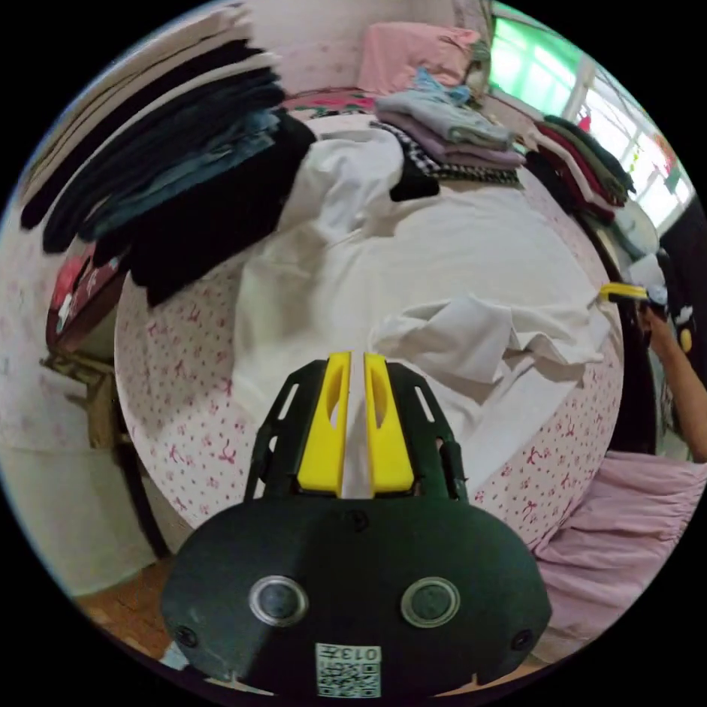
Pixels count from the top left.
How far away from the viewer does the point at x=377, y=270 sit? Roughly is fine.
31 centimetres
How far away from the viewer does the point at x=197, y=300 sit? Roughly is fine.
30 centimetres
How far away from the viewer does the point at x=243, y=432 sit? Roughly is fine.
25 centimetres
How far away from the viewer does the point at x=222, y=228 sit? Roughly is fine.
27 centimetres
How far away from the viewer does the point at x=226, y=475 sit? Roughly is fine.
23 centimetres
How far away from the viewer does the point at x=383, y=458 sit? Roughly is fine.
7 centimetres
